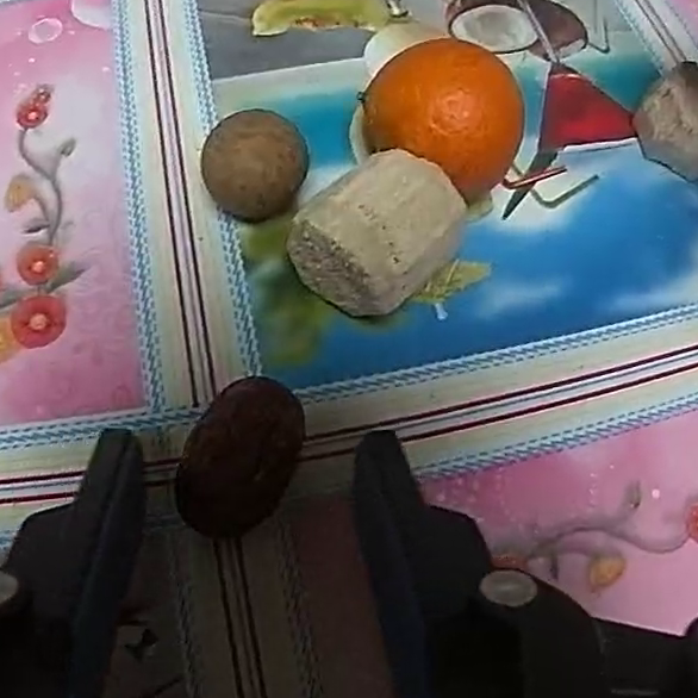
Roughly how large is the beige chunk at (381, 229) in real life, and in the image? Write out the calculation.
Actual span ~ 3.4 cm
Edges: (311, 289), (447, 175)
Span in pixels = sqrt((447 - 311)**2 + (289 - 175)**2) = 177 px
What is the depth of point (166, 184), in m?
0.16
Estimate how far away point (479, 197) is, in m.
0.14
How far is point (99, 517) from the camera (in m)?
0.09
